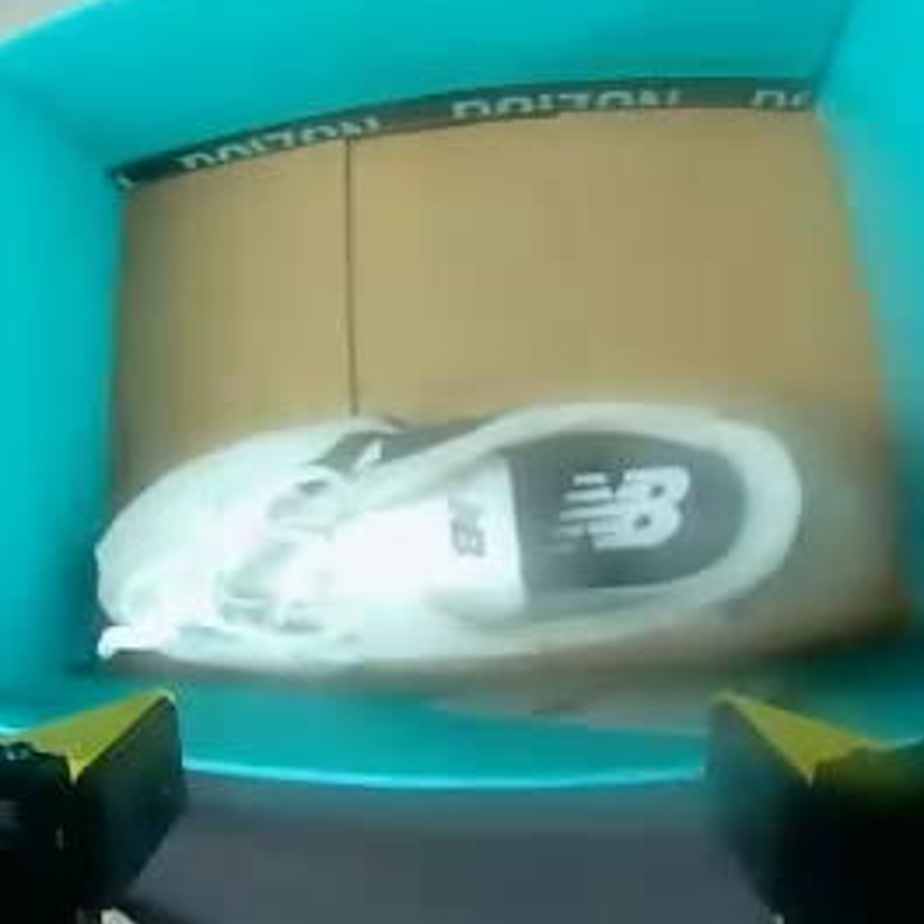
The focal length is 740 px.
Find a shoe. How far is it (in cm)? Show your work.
Location: (348, 544)
Endpoints: (443, 428), (459, 662)
Size in the image = √((459 − 443)² + (662 − 428)²) = 235 px
Actual size ≈ 7.8 cm
Depth = focal length × actual size ÷ size in the image = 740 × 7.8 ÷ 235 = 24.6 cm
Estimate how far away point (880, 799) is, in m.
0.065
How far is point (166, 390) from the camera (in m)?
0.364
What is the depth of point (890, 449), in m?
0.299
